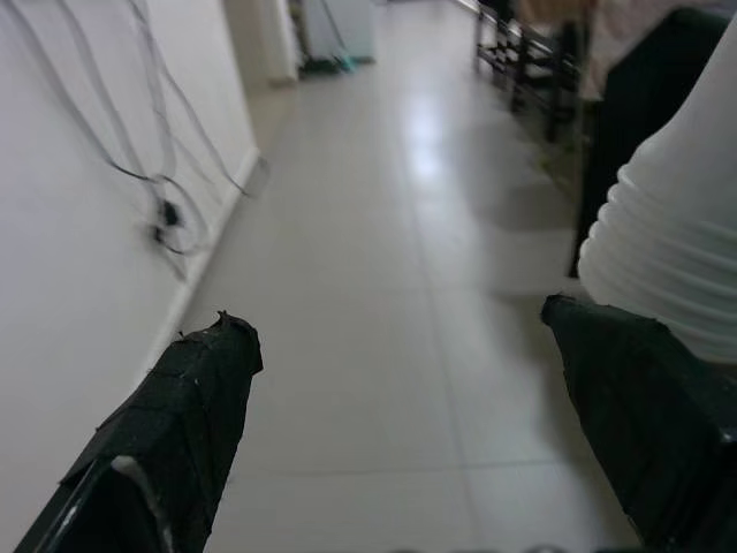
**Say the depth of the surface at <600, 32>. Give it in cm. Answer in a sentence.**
The surface at <600, 32> lies at roughly 98.2 centimetres from the camera.

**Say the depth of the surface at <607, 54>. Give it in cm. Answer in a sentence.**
The surface at <607, 54> lies at roughly 100.3 centimetres from the camera.

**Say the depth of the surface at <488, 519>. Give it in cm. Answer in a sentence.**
The surface at <488, 519> lies at roughly 81.8 centimetres from the camera.

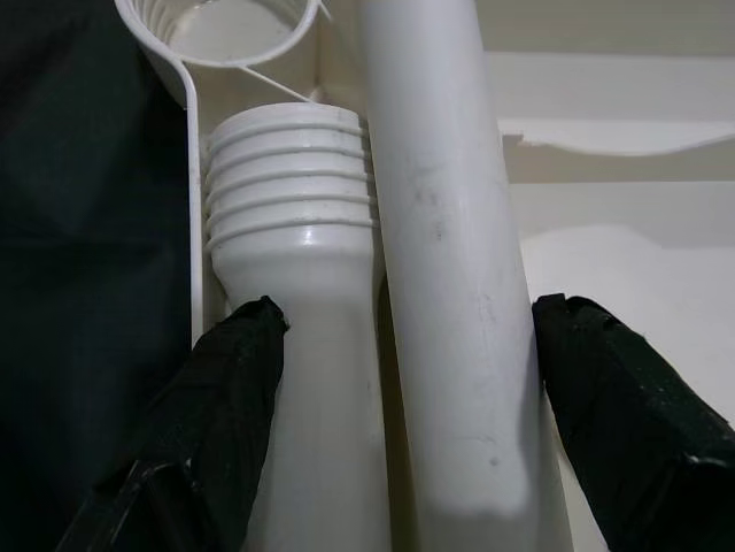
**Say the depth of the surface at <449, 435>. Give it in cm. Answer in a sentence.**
The surface at <449, 435> lies at roughly 8.4 centimetres from the camera.

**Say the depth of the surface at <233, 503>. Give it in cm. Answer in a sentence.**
The surface at <233, 503> lies at roughly 6.9 centimetres from the camera.

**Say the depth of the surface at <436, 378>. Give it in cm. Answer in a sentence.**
The surface at <436, 378> lies at roughly 8.7 centimetres from the camera.

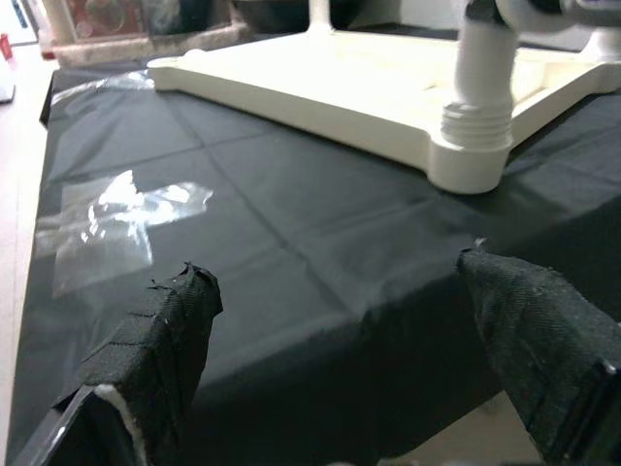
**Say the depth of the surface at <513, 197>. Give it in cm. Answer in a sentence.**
The surface at <513, 197> lies at roughly 27.1 centimetres from the camera.

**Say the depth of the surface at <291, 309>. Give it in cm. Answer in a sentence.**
The surface at <291, 309> lies at roughly 19.8 centimetres from the camera.

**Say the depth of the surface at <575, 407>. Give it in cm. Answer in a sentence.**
The surface at <575, 407> lies at roughly 6.4 centimetres from the camera.

